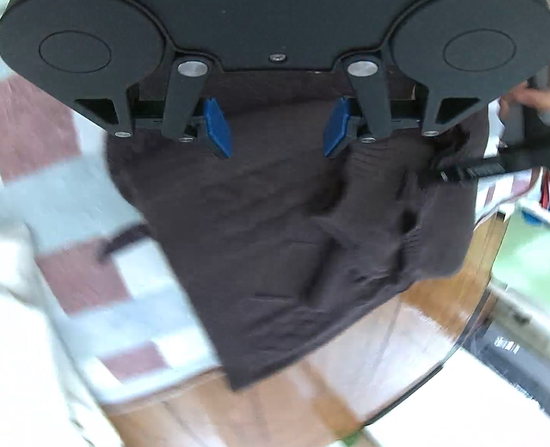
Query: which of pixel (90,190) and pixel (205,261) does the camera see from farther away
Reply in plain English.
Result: That's pixel (205,261).
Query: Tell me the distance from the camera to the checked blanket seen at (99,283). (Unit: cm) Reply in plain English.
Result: 22.2 cm from the camera.
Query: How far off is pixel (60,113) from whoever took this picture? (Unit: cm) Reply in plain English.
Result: About 15.3 cm.
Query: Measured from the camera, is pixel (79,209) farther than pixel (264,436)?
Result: no
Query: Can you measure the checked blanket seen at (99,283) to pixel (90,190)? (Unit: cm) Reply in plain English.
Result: approx 8.7 cm
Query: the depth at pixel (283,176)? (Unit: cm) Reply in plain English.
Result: Depth: 25.3 cm.
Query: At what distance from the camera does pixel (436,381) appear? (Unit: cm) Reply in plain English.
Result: Looks like 142.4 cm.
